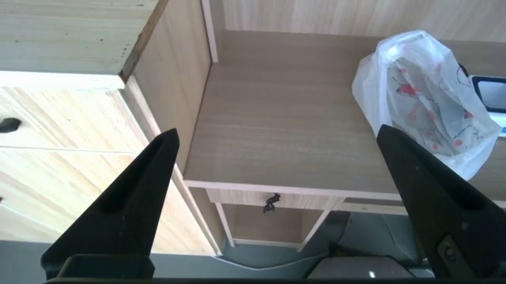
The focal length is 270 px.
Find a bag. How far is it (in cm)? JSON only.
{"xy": [428, 90], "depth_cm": 56.6}
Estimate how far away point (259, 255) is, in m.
1.046
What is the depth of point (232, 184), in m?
0.467
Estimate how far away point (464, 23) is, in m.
0.649
